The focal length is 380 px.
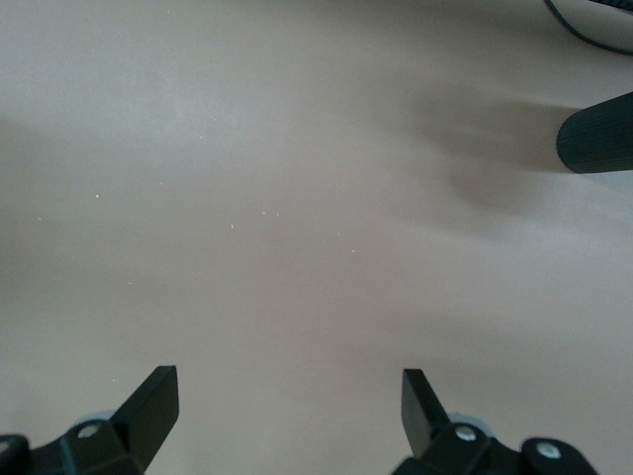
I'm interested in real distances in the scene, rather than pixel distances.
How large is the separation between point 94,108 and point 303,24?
0.35m

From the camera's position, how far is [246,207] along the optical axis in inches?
23.59

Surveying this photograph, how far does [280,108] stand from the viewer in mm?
581

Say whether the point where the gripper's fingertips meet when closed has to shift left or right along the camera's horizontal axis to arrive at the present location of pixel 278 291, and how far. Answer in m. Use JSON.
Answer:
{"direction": "left", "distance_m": 0.054}

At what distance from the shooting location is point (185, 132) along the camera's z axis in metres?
0.59

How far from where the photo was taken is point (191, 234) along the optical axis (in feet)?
1.99

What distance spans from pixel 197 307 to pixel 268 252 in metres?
0.15

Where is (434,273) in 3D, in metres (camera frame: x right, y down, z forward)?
(0.182, 0.054, 0.602)

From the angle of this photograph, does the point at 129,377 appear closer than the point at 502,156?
No

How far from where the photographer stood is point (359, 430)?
0.64 metres

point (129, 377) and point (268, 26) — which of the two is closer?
point (268, 26)

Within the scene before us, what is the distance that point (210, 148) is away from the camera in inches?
23.26

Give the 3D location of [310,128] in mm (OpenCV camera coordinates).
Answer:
(-14, -169, 583)

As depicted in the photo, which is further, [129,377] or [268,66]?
[129,377]

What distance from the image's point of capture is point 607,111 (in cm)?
45.8

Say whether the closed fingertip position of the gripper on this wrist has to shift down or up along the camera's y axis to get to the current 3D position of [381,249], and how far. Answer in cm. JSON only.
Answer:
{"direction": "up", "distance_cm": 4.3}

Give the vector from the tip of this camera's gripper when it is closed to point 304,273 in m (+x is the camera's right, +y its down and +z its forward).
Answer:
(-0.013, -0.005, 0.444)

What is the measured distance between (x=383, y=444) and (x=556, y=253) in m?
0.42

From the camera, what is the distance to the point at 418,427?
12.4 cm

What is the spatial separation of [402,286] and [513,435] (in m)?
0.32

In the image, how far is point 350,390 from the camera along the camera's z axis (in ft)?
2.06

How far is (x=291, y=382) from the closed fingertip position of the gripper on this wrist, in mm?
499

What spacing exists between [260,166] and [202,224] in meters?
0.13

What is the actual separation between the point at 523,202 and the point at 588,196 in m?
0.10

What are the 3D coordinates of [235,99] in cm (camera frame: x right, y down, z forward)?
(-12.7, -21.3, 58.2)
